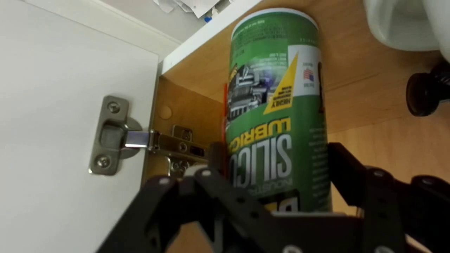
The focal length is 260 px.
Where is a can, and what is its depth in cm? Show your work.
Location: (278, 80)
Opposite edges: (225, 115), (324, 108)
Span in the image = √((324 - 225)² + (115 - 108)²) = 99 px
True span ≈ 6.0 cm
Distance = focal length · true span / span in the image = 260 · 6.0 / 99 = 15.8 cm
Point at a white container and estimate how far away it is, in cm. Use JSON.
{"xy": [404, 28], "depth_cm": 16.1}
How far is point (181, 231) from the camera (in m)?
0.239
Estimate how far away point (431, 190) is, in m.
0.108
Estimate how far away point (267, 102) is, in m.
0.146
